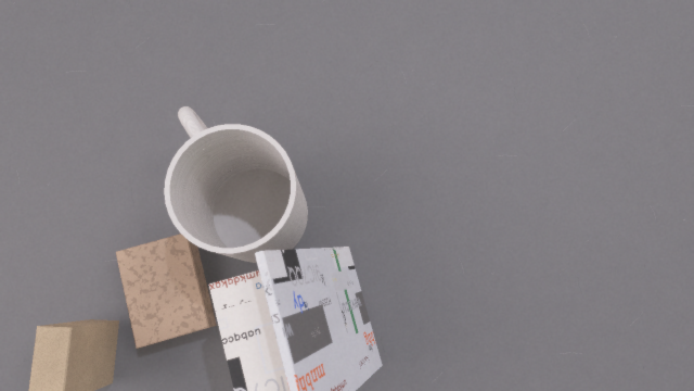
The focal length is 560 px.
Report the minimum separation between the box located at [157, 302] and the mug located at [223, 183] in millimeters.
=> 14
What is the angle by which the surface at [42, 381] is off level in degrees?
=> 0
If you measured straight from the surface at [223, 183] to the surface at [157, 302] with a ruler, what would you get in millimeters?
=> 100
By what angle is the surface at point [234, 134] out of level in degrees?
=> 89
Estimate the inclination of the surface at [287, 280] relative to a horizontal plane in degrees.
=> 72
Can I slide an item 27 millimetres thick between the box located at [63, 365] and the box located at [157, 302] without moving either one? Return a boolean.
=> False
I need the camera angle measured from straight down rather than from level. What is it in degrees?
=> 9
